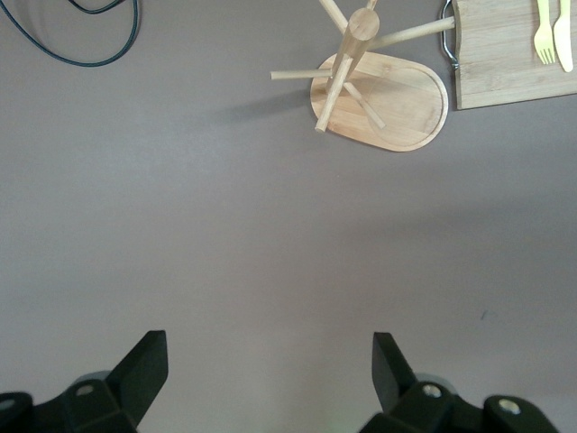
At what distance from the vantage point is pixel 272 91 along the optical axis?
56.0 centimetres

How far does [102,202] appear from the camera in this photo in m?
0.60

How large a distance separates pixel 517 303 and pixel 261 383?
485 millimetres

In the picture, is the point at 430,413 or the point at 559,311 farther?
the point at 559,311

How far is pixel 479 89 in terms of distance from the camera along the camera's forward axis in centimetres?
53.4

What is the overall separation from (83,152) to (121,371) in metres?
0.58

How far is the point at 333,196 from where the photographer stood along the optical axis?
0.59 metres

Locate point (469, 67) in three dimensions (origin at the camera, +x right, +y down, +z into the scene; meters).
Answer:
(0.271, -0.233, 0.528)

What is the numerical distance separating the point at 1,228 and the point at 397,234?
696mm

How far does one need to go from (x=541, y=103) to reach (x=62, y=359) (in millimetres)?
955

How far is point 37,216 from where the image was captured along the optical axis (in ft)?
2.00

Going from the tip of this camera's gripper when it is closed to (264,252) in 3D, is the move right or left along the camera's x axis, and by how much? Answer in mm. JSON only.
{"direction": "left", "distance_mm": 36}

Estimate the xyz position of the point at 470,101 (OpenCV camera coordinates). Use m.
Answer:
(0.277, -0.184, 0.537)

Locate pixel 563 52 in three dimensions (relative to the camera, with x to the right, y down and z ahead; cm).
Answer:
(40.5, -25.0, 51.8)

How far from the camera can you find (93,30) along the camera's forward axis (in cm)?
55.1

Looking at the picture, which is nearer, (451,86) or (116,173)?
(451,86)

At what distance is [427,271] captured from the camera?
0.61m

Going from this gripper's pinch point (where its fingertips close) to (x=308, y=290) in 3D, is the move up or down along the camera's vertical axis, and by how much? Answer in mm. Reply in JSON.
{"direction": "down", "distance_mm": 61}

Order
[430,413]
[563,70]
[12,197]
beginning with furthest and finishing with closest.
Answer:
[12,197] > [563,70] > [430,413]

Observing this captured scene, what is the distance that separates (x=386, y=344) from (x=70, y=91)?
0.65 m

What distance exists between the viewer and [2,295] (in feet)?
2.10

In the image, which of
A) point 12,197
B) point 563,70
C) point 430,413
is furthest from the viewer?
point 12,197

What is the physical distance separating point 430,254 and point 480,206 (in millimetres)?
116

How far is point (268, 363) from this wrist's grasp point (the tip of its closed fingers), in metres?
0.53

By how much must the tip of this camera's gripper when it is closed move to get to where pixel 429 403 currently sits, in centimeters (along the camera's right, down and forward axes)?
(5.0, -1.0, -6.6)

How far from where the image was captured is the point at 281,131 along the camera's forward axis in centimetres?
57.1

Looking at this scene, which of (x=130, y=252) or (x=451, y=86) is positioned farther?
(x=130, y=252)
